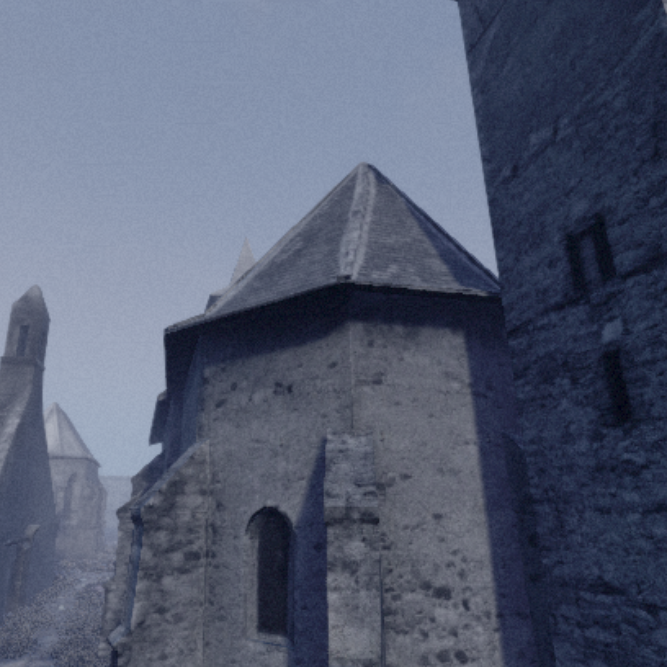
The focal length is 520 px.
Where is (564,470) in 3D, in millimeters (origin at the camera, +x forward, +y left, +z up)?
(6919, -2893, -1738)

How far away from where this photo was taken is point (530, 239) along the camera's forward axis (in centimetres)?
784

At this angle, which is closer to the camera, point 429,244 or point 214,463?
point 214,463

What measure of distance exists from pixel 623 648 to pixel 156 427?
18.2 meters

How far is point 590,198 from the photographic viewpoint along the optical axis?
22.4 feet

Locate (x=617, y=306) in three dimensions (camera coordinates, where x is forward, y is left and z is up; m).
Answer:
(6.35, -3.23, 0.30)

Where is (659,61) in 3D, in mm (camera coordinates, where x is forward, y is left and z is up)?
(6058, -3514, 2959)

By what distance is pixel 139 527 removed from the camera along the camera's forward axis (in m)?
8.24

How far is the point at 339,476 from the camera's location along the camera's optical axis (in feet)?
23.1

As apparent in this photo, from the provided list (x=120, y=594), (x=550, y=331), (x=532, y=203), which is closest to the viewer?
(x=550, y=331)

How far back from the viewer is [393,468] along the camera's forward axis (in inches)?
306

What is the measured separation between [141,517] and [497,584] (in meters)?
5.44

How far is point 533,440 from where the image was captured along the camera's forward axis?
748 cm

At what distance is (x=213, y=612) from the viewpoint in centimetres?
830

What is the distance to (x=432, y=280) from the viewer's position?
29.7ft

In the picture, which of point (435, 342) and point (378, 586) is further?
point (435, 342)

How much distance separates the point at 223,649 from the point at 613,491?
6.09 metres

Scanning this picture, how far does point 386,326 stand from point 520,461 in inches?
113

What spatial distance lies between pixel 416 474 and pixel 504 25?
24.0 ft

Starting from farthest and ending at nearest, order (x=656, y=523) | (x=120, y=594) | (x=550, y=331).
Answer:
1. (x=120, y=594)
2. (x=550, y=331)
3. (x=656, y=523)

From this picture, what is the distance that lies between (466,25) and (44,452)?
22.5m

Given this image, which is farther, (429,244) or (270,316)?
(429,244)

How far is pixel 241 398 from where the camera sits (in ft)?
29.8
